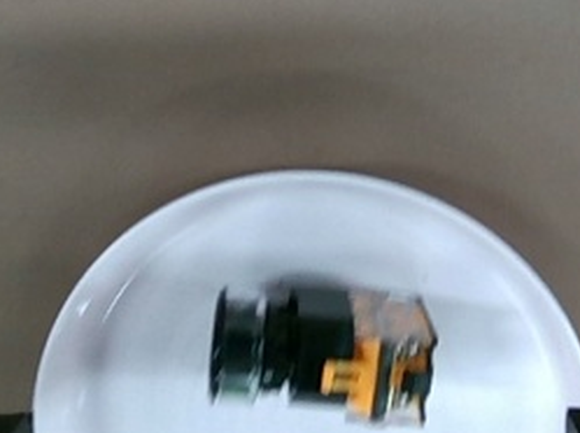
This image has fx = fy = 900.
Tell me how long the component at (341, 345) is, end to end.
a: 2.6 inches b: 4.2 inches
a
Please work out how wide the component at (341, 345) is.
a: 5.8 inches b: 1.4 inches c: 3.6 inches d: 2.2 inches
b
